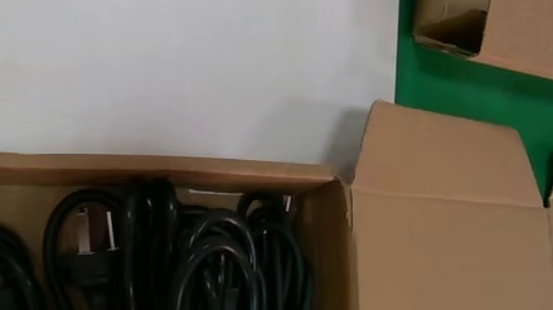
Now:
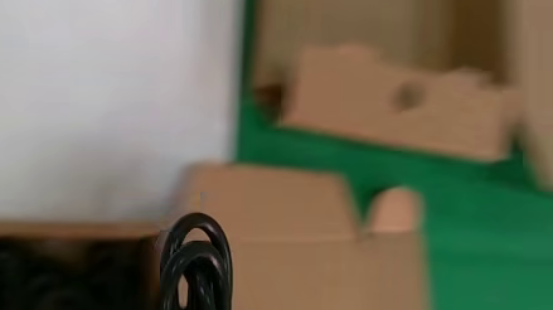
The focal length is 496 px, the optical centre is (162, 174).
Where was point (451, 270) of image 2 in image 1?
out of view
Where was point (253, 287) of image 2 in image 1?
[437, 250]
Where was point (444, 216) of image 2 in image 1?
out of view
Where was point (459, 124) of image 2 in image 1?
out of view
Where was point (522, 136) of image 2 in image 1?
out of view
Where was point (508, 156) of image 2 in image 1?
out of view
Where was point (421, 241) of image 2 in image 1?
out of view
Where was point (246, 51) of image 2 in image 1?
out of view
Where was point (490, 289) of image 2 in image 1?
out of view
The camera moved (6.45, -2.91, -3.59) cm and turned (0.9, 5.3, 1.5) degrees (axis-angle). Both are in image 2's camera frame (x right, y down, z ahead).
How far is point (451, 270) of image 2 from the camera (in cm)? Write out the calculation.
In image 1: out of view, so can't triangulate
Estimated depth: about 38.2 cm
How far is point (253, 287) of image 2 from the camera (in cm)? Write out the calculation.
In image 1: (437, 250)
Lens distortion: small
With the camera's turn undone = (437, 250) rotated by (-0.9, -5.3, -1.5) degrees = (382, 248)
Shift in x = 382 - 253 = 129 px
Pixels from centre = 382 - 162 = 220 px
Depth = (focal length * move right - pixels from centre * move ahead) / shift = (496 * 6.45 - 220 * (-3.59)) / 129 = (3199.2 - (-789.8)) / 129 = 3989 / 129 = 30.9 cm
